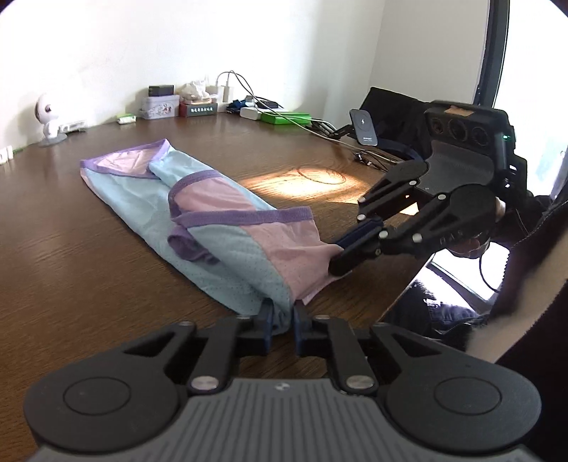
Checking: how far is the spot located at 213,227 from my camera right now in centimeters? 17.7 centimeters
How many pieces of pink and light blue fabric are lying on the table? There is one piece of pink and light blue fabric on the table.
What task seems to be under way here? A piece of cloth on a table is being handled, perhaps to fold it.
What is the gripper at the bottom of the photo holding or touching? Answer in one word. Cloth
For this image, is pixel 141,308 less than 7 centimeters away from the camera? nope
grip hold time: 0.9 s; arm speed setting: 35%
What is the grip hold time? 0.9 s
